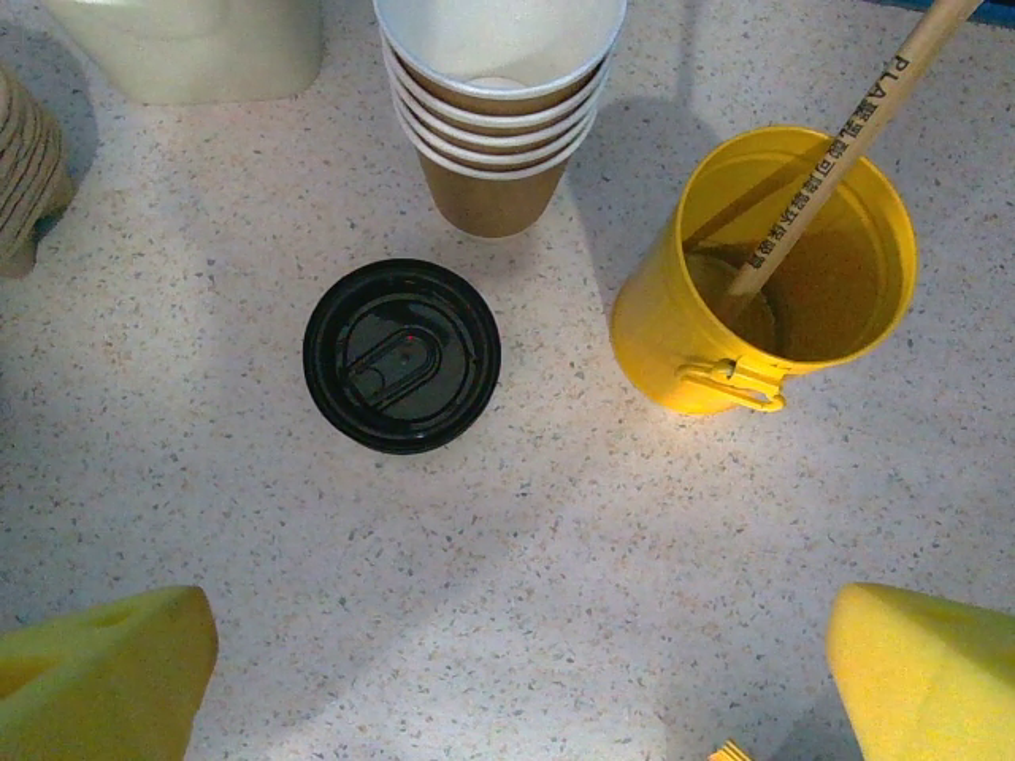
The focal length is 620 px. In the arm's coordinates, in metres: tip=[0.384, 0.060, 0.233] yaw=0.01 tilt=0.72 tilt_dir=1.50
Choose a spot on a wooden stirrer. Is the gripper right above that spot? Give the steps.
Wooden stirrer: pixel (822, 179)
Going straight down, the gripper lands at: (485, 569)
Error right in the picture ≈ 0.127 m
Error up in the picture ≈ 0.148 m
Picture right, in the arm's axes = (cos(yaw), sin(yaw)) = (cos(0.01), sin(0.01)) = (1.000, 0.010)
Picture up, in the arm's axes = (-sin(yaw), cos(yaw)) = (-0.010, 1.000)
Move = error right × picture right + error up × picture up = 0.127 × (1.000, 0.010) + 0.148 × (-0.010, 1.000) = (0.126, 0.149) m
New position = tip + move = (0.384, 0.060) + (0.126, 0.149) = (0.510, 0.209) m
Length of the move = √(0.126² + 0.149²) = 0.195 m
Lined up (within 0.02 m)? 0.195 ≥ 0.02, so no
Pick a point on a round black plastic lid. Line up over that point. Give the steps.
Round black plastic lid: pixel (402, 357)
Going straight down, the gripper lands at: (485, 569)
Error right in the picture ≈ -0.041 m
Error up in the picture ≈ 0.099 m
Picture right, in the arm's axes = (cos(yaw), sin(yaw)) = (cos(0.01), sin(0.01)) = (1.000, 0.010)
Picture up, in the arm's axes = (-sin(yaw), cos(yaw)) = (-0.010, 1.000)
Move = error right × picture right + error up × picture up = -0.041 × (1.000, 0.010) + 0.099 × (-0.010, 1.000) = (-0.042, 0.099) m
New position = tip + move = (0.384, 0.060) + (-0.042, 0.099) = (0.342, 0.159) m
Length of the move = √((-0.042)² + 0.099²) = 0.108 m
Lined up before moving (within 0.02 m)? 0.108 ≥ 0.02, so no
